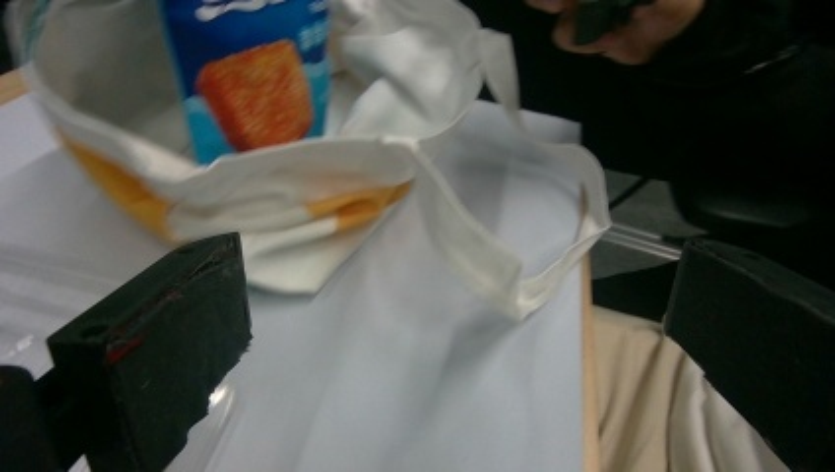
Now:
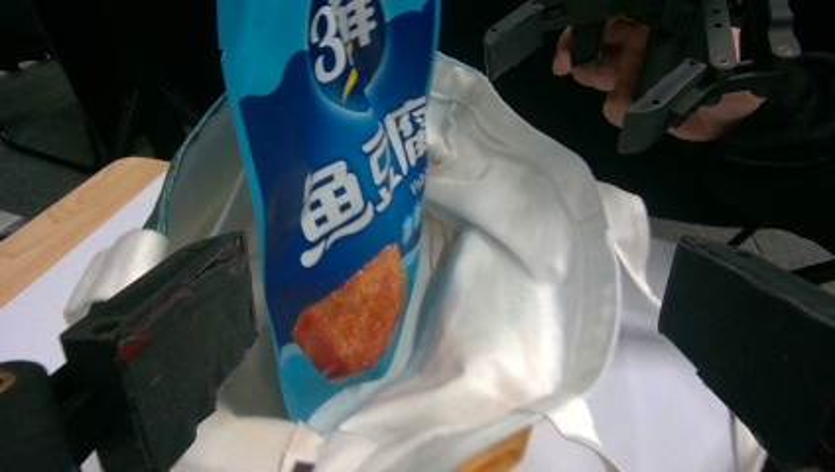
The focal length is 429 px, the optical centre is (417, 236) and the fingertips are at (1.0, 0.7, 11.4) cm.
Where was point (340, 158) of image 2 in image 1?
out of view
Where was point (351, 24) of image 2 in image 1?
out of view
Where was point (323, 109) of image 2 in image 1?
out of view
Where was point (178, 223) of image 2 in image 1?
out of view
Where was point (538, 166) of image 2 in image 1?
[441, 29]
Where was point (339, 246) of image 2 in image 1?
[235, 16]
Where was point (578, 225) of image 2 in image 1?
[466, 73]
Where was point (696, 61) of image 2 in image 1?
out of view
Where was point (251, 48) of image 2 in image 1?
out of view
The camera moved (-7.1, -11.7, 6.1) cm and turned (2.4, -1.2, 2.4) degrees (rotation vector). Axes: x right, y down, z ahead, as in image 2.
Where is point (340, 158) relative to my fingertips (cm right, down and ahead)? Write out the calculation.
Same point in image 1: out of view, so can't triangulate
Depth by eye ≈ 18.3 cm
Right of the camera = (x − centre x) × depth ÷ focal length = (340 − 417) × 18.3 ÷ 429 = -3.3 cm
Down from the camera = (y − centre y) × depth ÷ focal length = (158 − 236) × 18.3 ÷ 429 = -3.3 cm
From the fingertips = (right, down, depth) − fingertips = (-3.3, -3.3, 18.3) − (1.0, 0.7, 11.4) = (-4.3, -4.0, 6.9) cm
Is that point where the fingertips would close? no
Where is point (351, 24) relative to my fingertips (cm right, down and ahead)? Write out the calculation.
Same point in image 1: out of view, so can't triangulate
Depth by eye ≈ 17.6 cm
Right of the camera = (x − centre x) × depth ÷ focal length = (351 − 417) × 17.6 ÷ 429 = -2.7 cm
Down from the camera = (y − centre y) × depth ÷ focal length = (24 − 236) × 17.6 ÷ 429 = -8.7 cm
From the fingertips = (right, down, depth) − fingertips = (-2.7, -8.7, 17.6) − (1.0, 0.7, 11.4) = (-3.7, -9.4, 6.2) cm
Is that point where the fingertips would close? no
